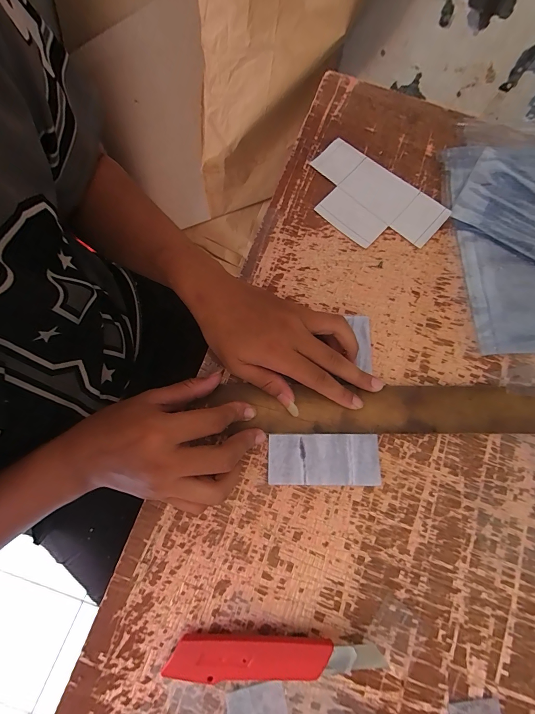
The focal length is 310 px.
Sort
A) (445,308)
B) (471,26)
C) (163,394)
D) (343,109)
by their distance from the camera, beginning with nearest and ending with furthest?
1. (163,394)
2. (445,308)
3. (343,109)
4. (471,26)

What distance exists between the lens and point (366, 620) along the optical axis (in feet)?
0.896

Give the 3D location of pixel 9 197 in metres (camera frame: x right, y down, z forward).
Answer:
(-0.178, -0.110, 0.217)

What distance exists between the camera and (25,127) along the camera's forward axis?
22.0 centimetres

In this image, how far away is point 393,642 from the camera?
270 mm

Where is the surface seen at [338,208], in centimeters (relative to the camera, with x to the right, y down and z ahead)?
(8.4, -17.5, 37.0)

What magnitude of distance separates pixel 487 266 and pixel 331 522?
325mm

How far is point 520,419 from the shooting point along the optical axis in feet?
1.012

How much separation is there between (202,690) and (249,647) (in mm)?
55

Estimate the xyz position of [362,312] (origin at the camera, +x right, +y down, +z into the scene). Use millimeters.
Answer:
(103, -48, 342)

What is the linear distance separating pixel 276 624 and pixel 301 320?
10.35 inches

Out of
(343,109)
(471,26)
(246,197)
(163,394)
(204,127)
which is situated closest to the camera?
(163,394)

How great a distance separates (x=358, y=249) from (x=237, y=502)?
0.298 metres

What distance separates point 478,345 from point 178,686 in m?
0.416

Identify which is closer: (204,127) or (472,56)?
(472,56)

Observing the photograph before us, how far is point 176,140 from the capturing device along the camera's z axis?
0.928 m

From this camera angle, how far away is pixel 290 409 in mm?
298

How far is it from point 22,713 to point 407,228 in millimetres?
1665

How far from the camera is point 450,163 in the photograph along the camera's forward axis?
1.257ft

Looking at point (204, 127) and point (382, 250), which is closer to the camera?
point (382, 250)

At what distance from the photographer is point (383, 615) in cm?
27.5

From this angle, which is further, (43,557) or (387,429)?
(43,557)

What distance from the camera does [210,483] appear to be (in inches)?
9.98
